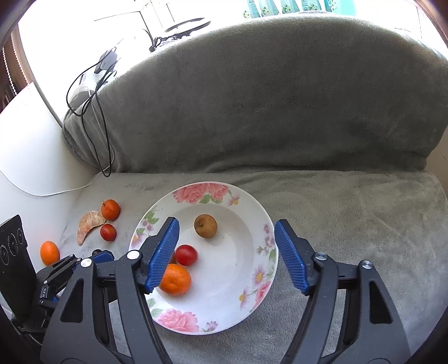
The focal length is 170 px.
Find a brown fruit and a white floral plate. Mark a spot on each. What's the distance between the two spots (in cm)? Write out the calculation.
Brown fruit: pixel (206, 226), depth ≈ 18.1 cm
White floral plate: pixel (234, 269), depth ≈ 16.4 cm
Gap in the image plane ≈ 5.3 cm
Depth gap = 18.1 − 16.4 = 1.7 cm
Straight-line distance = √(gap in the image plane² + depth gap²) = √(5.3² + 1.7²) = 5.6 cm
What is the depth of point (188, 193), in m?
0.222
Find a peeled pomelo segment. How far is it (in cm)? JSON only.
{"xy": [92, 219], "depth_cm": 27.3}
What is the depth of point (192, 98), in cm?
19.8
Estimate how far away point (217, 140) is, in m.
0.246
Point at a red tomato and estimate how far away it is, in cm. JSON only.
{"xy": [108, 231], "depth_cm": 23.4}
